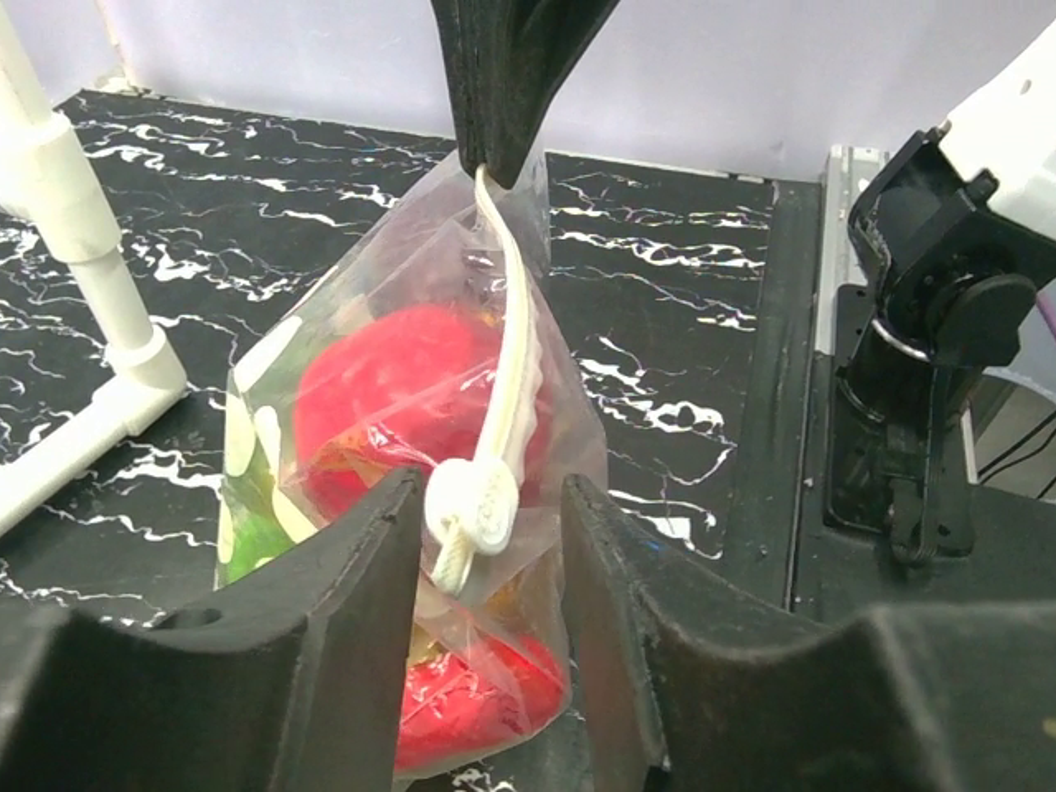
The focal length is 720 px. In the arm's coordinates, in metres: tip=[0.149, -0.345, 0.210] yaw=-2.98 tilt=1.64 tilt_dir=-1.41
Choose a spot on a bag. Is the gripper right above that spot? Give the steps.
Bag: pixel (413, 370)
Spot straight below the gripper: (488, 487)
Error right in the picture ~ -0.019 m
Error up in the picture ~ 0.039 m
Picture right, in the arm's axes = (cos(yaw), sin(yaw)) = (cos(-2.98), sin(-2.98)) = (-0.987, -0.161)
Picture up, in the arm's axes = (-sin(yaw), cos(yaw)) = (0.161, -0.987)
Move = error right * picture right + error up * picture up = -0.019 * (-0.987, -0.161) + 0.039 * (0.161, -0.987) = (0.025, -0.035) m
New position = tip + move = (0.149, -0.345) + (0.025, -0.035) = (0.174, -0.380) m
Length of the move = sqrt(0.025**2 + (-0.035)**2) = 0.043 m
Lined up (within 0.02 m)? 0.043 >= 0.02, so no
